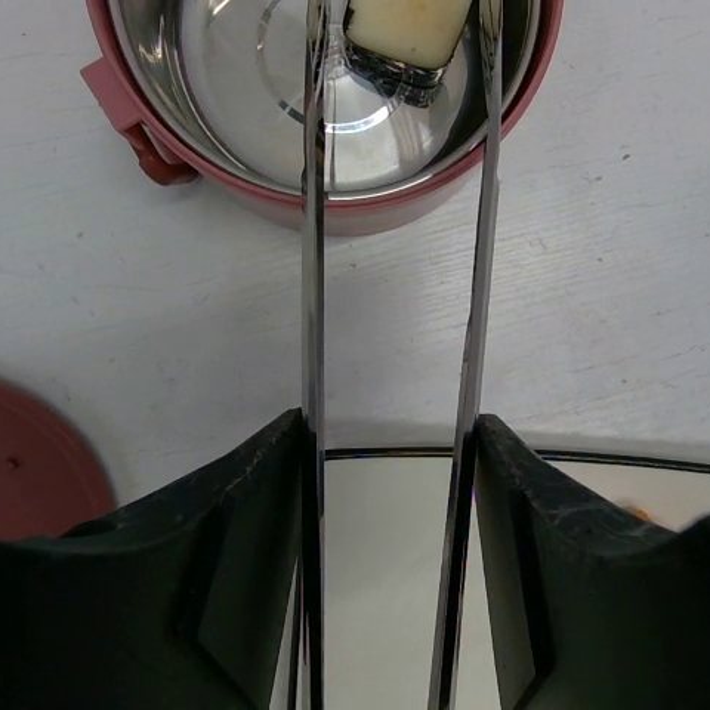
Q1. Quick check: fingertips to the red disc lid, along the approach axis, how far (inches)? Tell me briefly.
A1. Roughly 1 inch.

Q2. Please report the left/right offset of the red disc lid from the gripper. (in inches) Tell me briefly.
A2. Something like 6 inches left.

